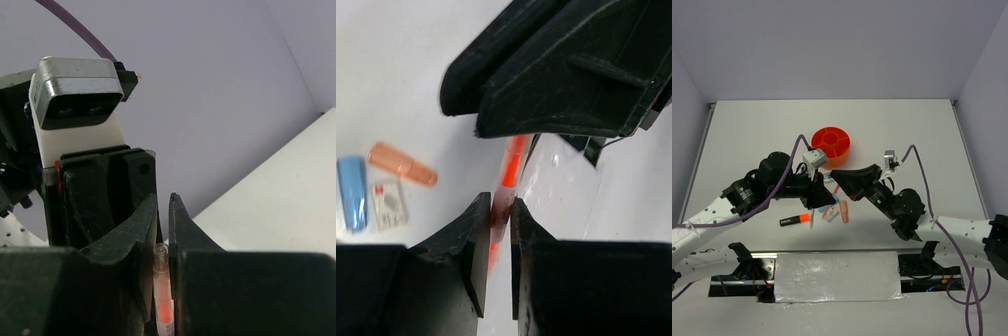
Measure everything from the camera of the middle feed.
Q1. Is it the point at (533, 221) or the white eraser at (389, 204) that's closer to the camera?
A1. The point at (533, 221)

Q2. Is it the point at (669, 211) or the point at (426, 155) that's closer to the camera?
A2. The point at (426, 155)

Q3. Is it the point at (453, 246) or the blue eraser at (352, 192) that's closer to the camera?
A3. The point at (453, 246)

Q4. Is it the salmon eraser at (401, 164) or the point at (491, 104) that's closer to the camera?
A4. The point at (491, 104)

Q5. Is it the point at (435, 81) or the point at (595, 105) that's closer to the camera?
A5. The point at (595, 105)

